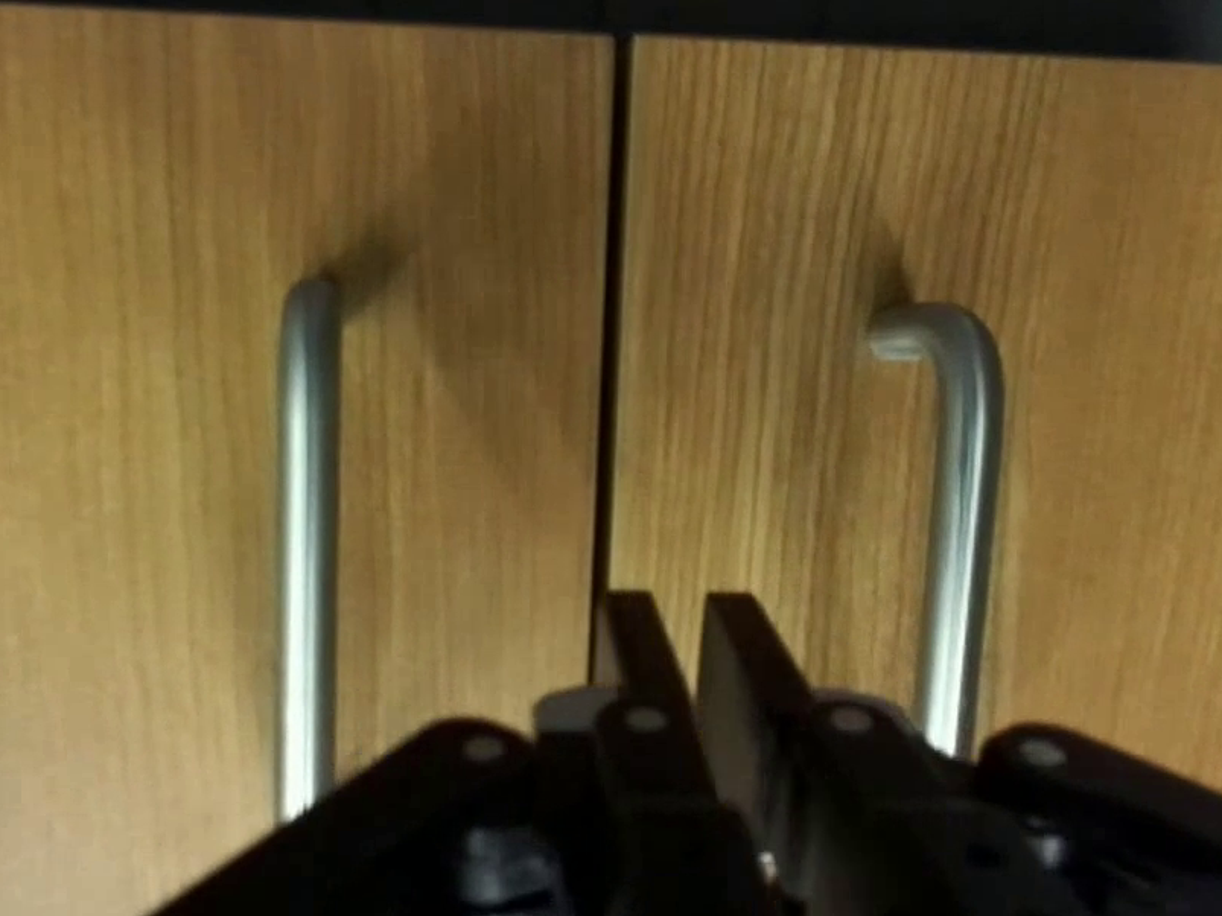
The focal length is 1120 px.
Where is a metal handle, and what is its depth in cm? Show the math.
Location: (919, 332)
Opposite edges: (929, 303), (977, 684)
Size in pixels = sqrt((977 - 929)**2 + (684 - 303)**2) = 384 px
True size ~ 6.3 cm
Distance = focal length * true size / size in pixels = 1120 * 6.3 / 384 = 18.4 cm
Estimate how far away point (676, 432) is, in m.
0.206
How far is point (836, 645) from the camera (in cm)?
21.3
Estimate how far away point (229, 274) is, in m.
0.197
